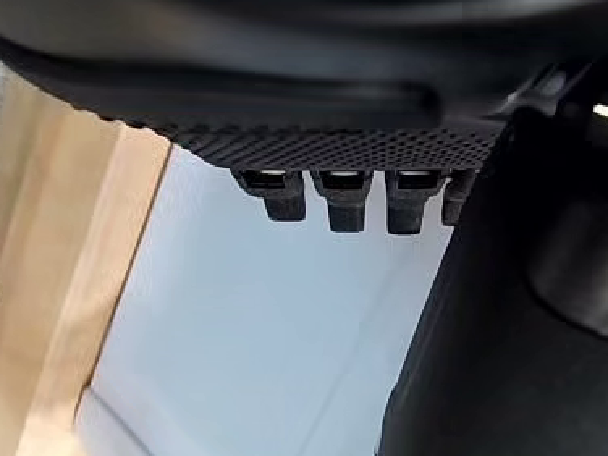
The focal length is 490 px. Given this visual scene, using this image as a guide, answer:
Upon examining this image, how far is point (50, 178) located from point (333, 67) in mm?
458

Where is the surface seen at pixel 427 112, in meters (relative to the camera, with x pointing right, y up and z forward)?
(0.016, 0.015, 0.061)

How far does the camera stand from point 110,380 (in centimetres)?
44.9

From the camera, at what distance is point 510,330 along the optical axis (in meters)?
0.058

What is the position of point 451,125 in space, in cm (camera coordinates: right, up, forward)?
(2.1, 1.4, 6.7)

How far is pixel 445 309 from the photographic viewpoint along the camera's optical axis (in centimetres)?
6.7

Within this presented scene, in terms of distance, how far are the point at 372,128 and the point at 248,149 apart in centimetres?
2.7

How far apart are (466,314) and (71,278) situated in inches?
16.59

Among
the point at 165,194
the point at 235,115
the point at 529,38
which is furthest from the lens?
the point at 165,194

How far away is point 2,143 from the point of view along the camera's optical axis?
51.5cm

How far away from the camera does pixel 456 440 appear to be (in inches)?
2.65

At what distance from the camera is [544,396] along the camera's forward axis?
0.190 ft

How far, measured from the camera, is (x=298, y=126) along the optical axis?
7.4 cm

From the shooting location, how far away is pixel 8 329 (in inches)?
18.76

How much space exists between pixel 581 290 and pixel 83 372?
0.486 metres

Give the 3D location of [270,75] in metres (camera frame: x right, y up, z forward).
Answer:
(-0.004, 0.017, 0.059)

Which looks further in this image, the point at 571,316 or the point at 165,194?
the point at 165,194

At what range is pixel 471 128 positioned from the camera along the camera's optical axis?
0.226 ft

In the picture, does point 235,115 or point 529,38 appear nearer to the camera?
point 529,38

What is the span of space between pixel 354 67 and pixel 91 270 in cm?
41.9

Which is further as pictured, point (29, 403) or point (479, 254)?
point (29, 403)

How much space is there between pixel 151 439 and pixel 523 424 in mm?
399

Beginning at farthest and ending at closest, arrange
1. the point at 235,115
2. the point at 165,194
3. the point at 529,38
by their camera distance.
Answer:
the point at 165,194
the point at 235,115
the point at 529,38
